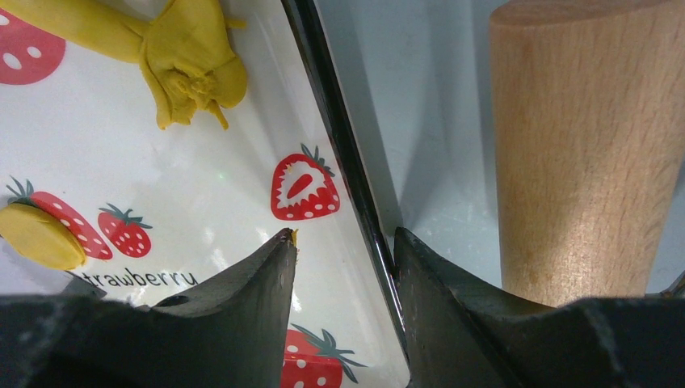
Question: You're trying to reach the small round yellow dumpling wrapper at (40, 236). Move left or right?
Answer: left

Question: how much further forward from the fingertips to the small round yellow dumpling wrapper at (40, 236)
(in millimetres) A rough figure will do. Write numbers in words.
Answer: twenty-seven millimetres

